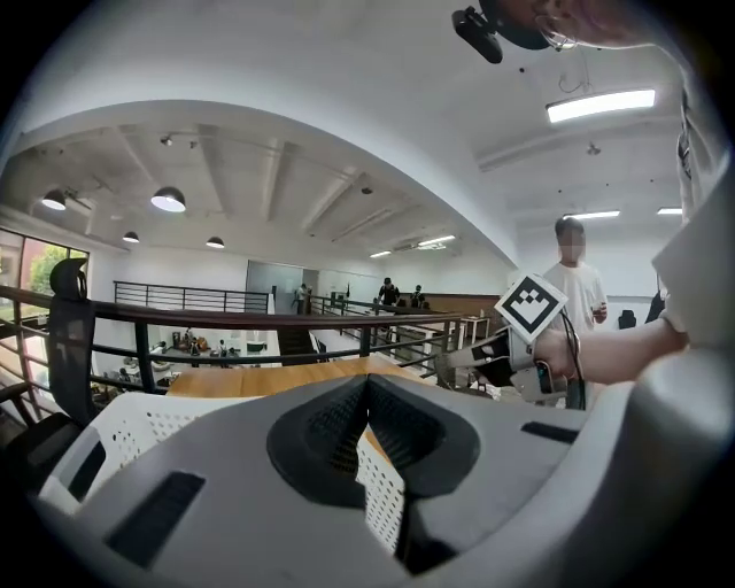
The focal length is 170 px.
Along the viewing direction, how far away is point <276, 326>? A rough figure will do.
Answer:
Looks like 32 in.
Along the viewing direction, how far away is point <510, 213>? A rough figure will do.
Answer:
Looks like 127 in.
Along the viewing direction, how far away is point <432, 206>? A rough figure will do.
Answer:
Looks like 65 in.
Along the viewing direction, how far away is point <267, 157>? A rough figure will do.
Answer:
Looks like 107 in.
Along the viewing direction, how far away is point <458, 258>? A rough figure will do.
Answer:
Looks like 198 in.
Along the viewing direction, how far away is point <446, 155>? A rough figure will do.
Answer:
Looks like 68 in.
